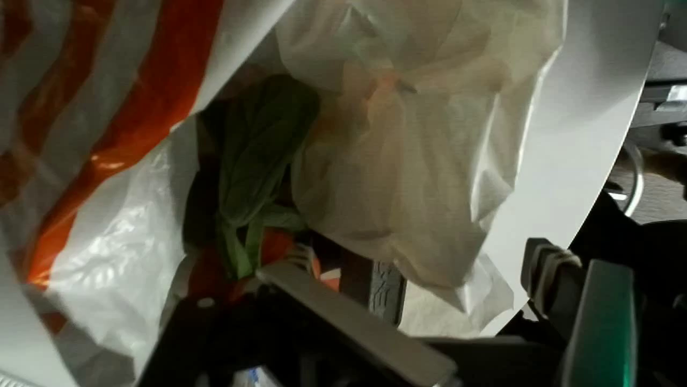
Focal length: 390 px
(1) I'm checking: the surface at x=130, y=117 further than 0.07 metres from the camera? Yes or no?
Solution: Yes
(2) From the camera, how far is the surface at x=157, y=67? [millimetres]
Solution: ~124 millimetres
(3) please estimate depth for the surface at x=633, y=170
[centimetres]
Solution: ~138.5 centimetres
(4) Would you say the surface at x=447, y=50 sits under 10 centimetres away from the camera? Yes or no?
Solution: No
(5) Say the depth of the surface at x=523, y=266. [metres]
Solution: ~0.164 metres
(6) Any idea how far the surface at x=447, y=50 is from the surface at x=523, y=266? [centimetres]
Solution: ~9.3 centimetres
